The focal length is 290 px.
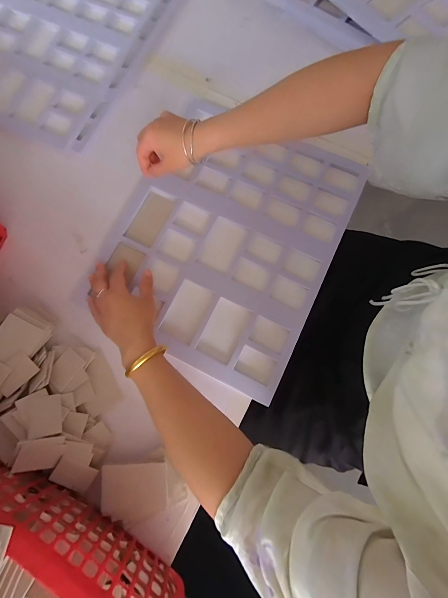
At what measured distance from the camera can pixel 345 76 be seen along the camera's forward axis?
0.929 ft

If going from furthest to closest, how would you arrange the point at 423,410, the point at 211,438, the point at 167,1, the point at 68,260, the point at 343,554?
the point at 167,1 → the point at 68,260 → the point at 211,438 → the point at 423,410 → the point at 343,554

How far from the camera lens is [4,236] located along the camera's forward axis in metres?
0.46

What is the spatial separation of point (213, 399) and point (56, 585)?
0.24 metres

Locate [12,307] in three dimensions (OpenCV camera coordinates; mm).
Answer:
(-328, 12, 438)

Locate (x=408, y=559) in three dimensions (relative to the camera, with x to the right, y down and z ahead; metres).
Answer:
(0.123, 0.173, 0.203)

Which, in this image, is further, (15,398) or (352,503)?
(15,398)

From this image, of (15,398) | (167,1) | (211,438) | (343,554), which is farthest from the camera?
(167,1)

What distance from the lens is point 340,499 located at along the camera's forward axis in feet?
0.85

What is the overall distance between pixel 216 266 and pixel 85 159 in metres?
0.32

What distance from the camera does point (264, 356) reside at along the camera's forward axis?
0.44 meters

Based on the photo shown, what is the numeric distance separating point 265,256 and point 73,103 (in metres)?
0.45

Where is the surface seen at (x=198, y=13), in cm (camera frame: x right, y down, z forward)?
(-5.1, -56.3, 53.3)

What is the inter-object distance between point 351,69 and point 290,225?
0.763 feet

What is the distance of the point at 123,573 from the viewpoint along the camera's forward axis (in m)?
0.33

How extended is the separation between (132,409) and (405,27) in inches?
29.57

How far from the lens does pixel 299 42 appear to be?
1.691ft

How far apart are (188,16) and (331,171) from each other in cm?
42.8

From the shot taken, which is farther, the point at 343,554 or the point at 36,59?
the point at 36,59

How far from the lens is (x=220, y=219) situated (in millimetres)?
477

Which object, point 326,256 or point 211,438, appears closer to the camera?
point 211,438

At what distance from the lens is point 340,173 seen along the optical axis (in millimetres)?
489

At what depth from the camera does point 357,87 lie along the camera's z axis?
0.29m
